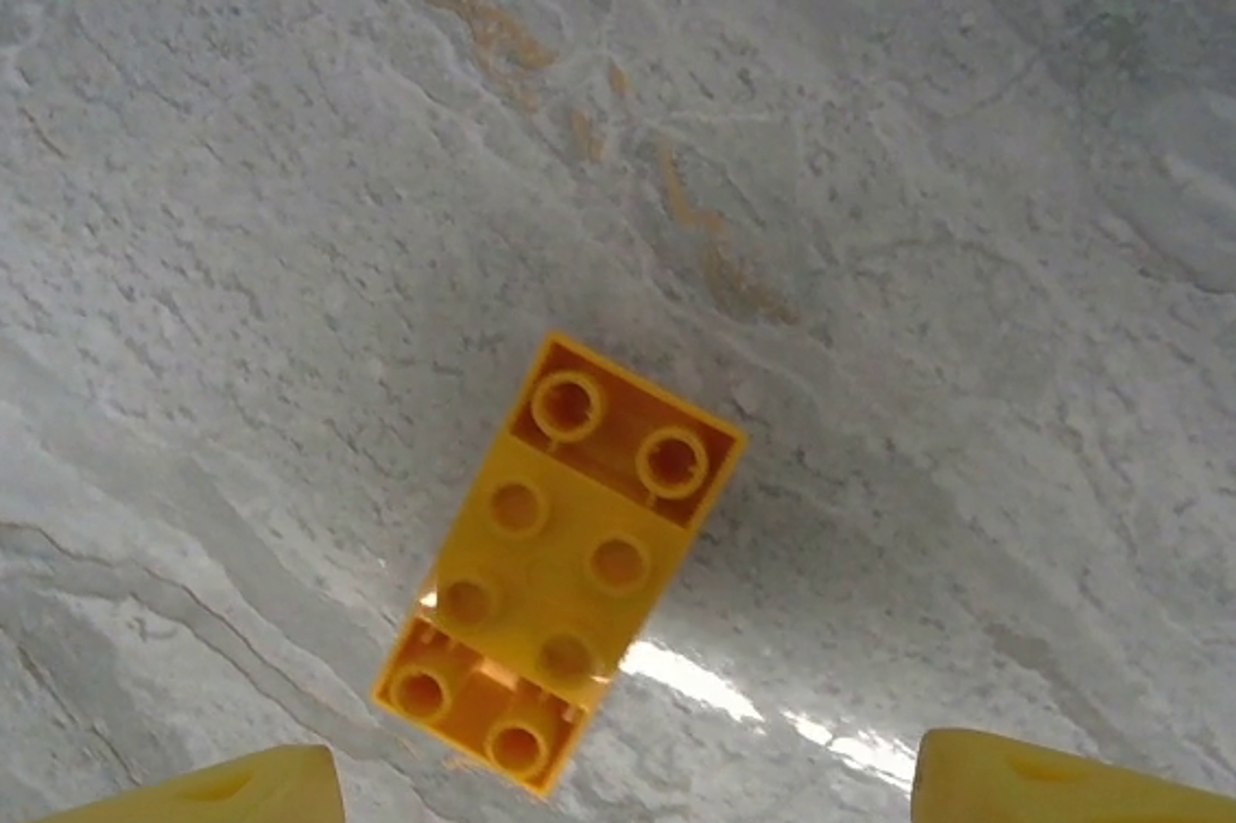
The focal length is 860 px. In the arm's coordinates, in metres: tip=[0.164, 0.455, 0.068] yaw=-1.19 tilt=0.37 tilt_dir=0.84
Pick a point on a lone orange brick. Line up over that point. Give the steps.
Lone orange brick: at (560, 564)
Where the gripper would land: (674, 635)
Gap right in the picture ≈ -0.014 m
Gap up in the picture ≈ 0.017 m
Picture right, in the arm's axes = (cos(yaw), sin(yaw)) = (cos(-1.19), sin(-1.19)) = (0.372, -0.928)
Picture up, in the arm's axes = (-sin(yaw), cos(yaw)) = (0.928, 0.372)
Move = gap right · picture right + gap up · picture up = -0.014 · (0.372, -0.928) + 0.017 · (0.928, 0.372) = (0.011, 0.019) m
Goal = tip + move = (0.164, 0.455) + (0.011, 0.019) = (0.175, 0.474) m
Distance to move = √(0.011² + 0.019²) = 0.022 m
Lined up already (within 0.02 m)? 0.022 ≥ 0.02, so no
